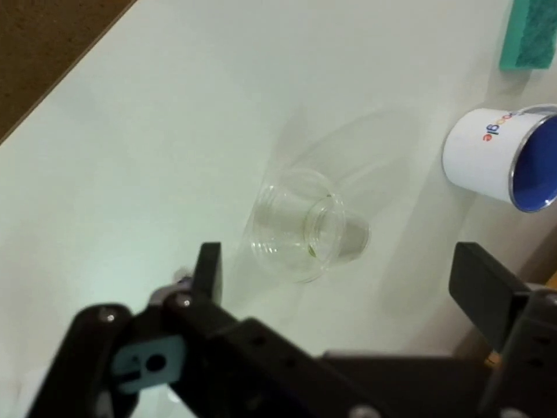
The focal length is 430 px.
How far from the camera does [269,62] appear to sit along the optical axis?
0.357 meters

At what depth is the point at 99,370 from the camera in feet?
0.284

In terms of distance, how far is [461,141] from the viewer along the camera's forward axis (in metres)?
0.470

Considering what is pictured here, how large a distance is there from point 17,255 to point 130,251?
0.269 ft

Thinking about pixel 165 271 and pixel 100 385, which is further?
pixel 165 271

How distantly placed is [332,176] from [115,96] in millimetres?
217

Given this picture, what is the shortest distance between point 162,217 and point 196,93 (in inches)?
4.15

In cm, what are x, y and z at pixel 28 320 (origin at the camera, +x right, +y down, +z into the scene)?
(-19.4, 8.6, 32.0)

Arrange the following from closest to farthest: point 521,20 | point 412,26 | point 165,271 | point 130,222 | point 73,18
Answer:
point 130,222
point 165,271
point 412,26
point 521,20
point 73,18

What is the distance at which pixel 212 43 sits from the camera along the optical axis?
32.9 centimetres

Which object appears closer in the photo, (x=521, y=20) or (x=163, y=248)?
(x=163, y=248)

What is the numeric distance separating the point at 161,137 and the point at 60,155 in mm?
74

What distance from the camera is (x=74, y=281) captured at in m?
0.330

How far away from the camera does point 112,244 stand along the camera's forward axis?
0.336m

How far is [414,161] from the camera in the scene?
1.566 ft

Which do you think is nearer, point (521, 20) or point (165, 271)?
point (165, 271)

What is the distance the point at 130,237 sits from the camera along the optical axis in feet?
1.121

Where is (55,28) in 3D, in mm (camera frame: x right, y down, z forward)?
(-495, -401, 921)

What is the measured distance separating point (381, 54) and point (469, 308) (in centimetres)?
31.9

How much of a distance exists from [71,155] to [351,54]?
25.8cm

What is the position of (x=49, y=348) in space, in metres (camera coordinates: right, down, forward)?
(-0.185, 0.113, 0.335)

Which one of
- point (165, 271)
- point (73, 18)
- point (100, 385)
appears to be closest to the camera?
point (100, 385)

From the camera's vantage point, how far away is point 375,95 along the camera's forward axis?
1.386 feet
